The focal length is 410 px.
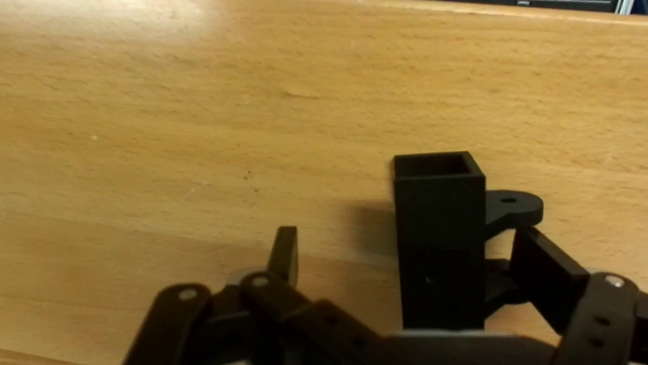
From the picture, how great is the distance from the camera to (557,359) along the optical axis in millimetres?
77

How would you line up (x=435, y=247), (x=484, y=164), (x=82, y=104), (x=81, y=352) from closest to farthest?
1. (x=435, y=247)
2. (x=484, y=164)
3. (x=82, y=104)
4. (x=81, y=352)

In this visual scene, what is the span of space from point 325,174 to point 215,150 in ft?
0.172

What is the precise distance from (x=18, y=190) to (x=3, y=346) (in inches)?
4.42

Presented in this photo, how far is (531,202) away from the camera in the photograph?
6.48 inches

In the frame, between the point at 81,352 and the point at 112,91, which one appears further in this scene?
the point at 81,352

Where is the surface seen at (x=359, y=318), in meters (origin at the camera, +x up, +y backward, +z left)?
(-0.069, -0.207, -0.018)

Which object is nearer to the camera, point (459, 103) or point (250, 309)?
point (250, 309)

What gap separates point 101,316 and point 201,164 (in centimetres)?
11.7

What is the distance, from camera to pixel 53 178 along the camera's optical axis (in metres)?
0.209

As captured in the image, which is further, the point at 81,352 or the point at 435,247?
the point at 81,352

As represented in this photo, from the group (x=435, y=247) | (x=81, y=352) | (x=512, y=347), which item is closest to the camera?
(x=512, y=347)

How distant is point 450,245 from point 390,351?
7.4 cm

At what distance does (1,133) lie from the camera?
20.6 cm

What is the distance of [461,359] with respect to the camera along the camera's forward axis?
88 mm

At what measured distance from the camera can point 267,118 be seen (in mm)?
181

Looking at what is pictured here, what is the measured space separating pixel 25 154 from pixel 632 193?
0.279 metres

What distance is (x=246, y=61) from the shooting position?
0.572 feet

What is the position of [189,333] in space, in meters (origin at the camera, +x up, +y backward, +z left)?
(-0.035, -0.094, 0.031)

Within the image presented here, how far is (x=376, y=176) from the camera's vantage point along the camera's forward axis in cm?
18.1

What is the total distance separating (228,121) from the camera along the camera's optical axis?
18.4cm

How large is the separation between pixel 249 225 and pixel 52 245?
0.114 metres

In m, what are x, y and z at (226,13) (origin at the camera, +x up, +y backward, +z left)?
(0.069, -0.169, 0.040)
